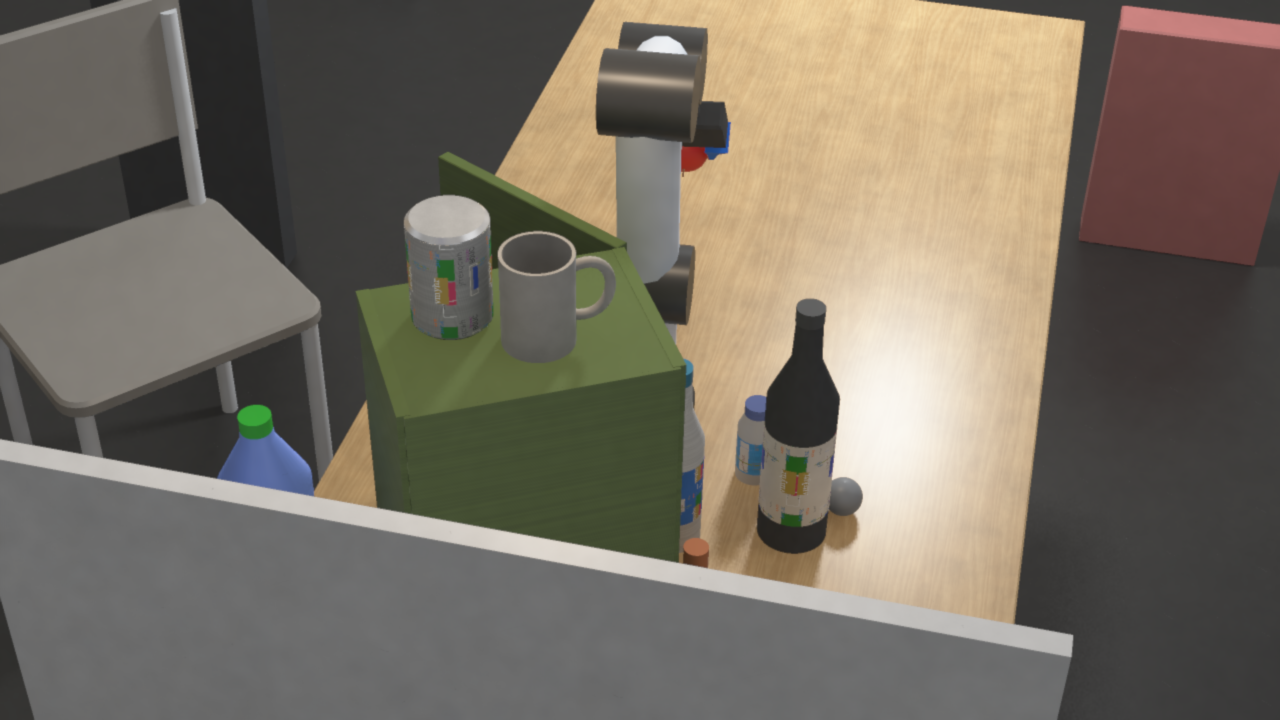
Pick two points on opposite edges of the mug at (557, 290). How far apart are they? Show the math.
True size ≈ 10.9 cm
Endpoints: (557, 234), (557, 359)
Size in the image = 359 − 234 = 125 px
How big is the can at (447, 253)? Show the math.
True size ≈ 12.6 cm
Endpoints: (445, 196), (452, 339)
Size in the image = √((452 − 445)² + (339 − 196)²) = 143 px
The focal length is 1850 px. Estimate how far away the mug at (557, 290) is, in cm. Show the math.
Depth = focal length × true size ÷ size in the image = 1850 × 10.9 ÷ 125 = 161.3 cm
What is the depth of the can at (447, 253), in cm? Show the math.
Depth = focal length × true size ÷ size in the image = 1850 × 12.6 ÷ 143 = 163.0 cm
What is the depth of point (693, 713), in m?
1.319
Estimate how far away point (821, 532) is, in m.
1.990
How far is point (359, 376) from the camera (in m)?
3.529
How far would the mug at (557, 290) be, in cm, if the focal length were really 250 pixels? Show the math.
Depth = focal length × true size ÷ size in the image = 250 × 10.9 ÷ 125 = 21.8 cm
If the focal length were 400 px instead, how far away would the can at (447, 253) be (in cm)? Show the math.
Depth = focal length × true size ÷ size in the image = 400 × 12.6 ÷ 143 = 35.2 cm
